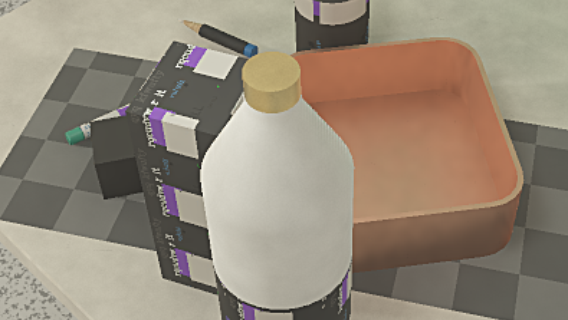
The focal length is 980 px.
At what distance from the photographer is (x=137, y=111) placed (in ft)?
2.12

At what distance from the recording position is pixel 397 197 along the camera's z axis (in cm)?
83.7

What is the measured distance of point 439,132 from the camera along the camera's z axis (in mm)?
884

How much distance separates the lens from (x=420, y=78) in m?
0.91

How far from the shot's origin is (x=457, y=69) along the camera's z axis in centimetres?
89.2

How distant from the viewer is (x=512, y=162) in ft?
2.55

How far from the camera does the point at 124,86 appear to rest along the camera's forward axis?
942mm

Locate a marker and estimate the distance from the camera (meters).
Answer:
(223, 39), 0.965 meters

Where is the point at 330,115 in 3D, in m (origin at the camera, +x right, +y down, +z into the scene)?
(0.043, -0.041, 0.903)

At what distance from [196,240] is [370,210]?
0.17 m

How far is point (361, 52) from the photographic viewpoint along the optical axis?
2.866 feet

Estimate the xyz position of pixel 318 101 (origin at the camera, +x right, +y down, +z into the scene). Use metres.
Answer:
(0.032, -0.055, 0.915)

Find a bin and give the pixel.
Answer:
[417,149]
